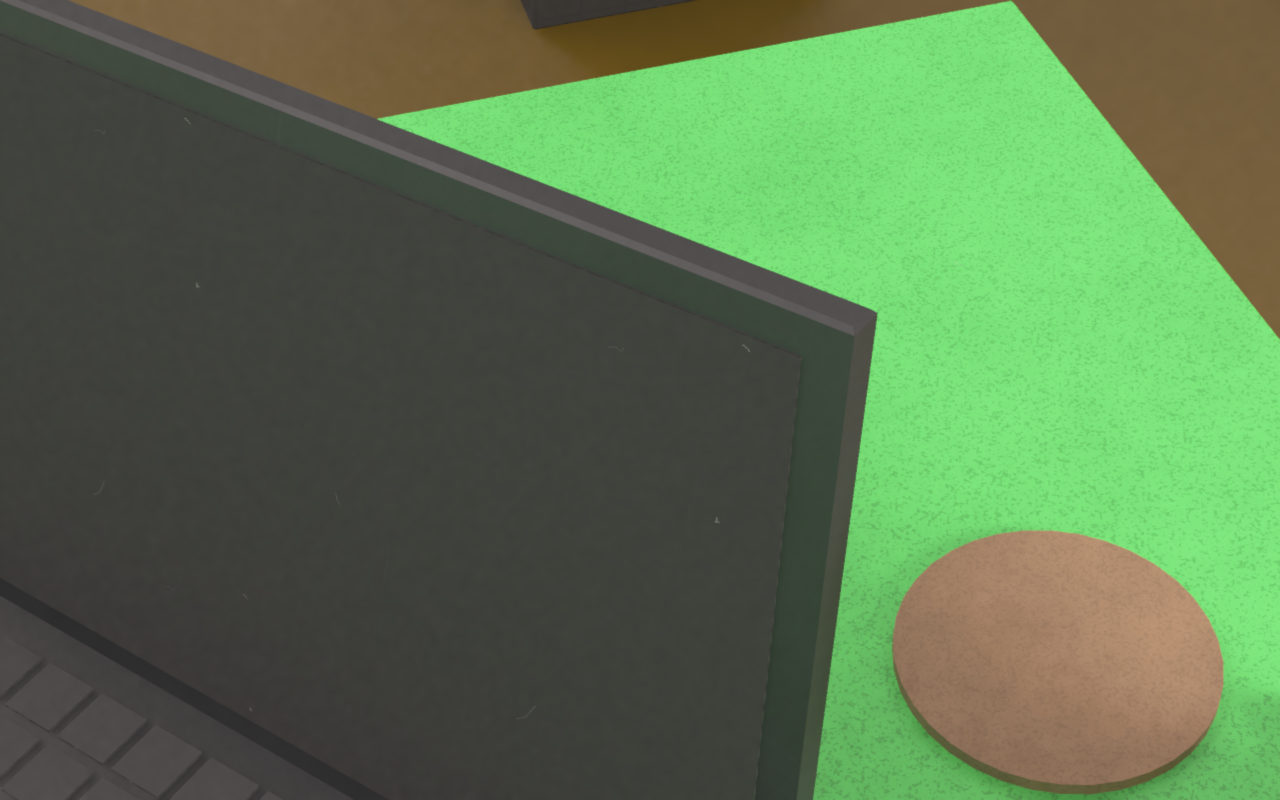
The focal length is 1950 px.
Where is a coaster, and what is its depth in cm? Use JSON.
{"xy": [1057, 662], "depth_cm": 51.3}
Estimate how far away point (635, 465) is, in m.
0.358
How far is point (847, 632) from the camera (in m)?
0.527
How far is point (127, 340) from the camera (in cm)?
43.1
